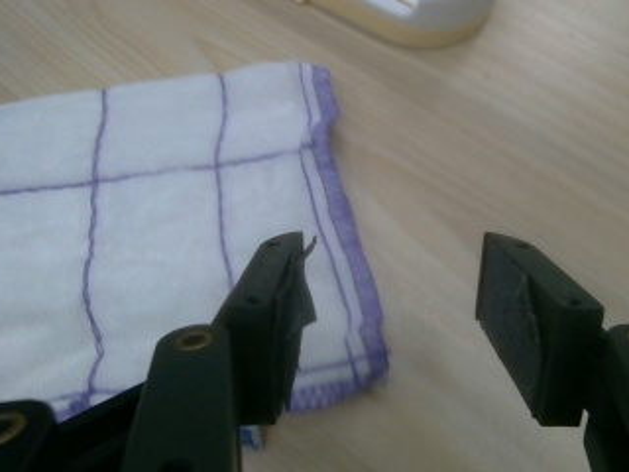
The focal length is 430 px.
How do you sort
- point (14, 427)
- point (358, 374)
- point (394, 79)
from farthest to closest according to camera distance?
point (394, 79) > point (358, 374) > point (14, 427)

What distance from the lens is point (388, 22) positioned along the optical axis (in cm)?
18.0

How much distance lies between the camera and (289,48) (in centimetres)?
19.3

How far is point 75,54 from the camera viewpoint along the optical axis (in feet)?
0.67

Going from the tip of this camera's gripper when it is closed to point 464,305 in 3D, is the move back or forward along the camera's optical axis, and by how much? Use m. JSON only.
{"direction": "forward", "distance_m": 0.032}

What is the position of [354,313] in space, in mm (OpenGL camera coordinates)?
(14, -27, -146)

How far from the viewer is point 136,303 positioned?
156mm

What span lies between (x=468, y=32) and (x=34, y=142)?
188mm

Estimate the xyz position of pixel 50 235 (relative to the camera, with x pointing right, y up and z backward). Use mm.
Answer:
(-97, 0, -167)

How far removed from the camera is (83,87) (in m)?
0.20

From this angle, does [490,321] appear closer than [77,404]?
Yes

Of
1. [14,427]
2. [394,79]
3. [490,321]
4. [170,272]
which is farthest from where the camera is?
[394,79]

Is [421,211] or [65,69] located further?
[65,69]

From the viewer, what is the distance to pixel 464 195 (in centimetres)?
15.8

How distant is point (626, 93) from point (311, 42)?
0.451ft

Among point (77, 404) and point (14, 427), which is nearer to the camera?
point (14, 427)

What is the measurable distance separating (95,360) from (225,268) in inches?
2.02

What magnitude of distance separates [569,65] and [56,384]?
0.23 metres

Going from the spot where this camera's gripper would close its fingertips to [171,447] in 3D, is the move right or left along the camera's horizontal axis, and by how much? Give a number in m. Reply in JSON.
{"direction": "left", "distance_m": 0.035}

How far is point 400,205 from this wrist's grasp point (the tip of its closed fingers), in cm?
5.3

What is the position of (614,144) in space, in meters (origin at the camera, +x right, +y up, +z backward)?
(0.120, 0.037, -0.160)

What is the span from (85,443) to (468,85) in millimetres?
177

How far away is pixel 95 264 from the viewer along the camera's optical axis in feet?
0.54

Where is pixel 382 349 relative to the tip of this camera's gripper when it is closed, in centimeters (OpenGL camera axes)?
(0.4, -3.1, -2.9)

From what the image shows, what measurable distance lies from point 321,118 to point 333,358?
9.4cm

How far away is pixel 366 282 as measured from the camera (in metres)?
0.15

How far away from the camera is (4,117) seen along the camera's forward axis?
0.621ft
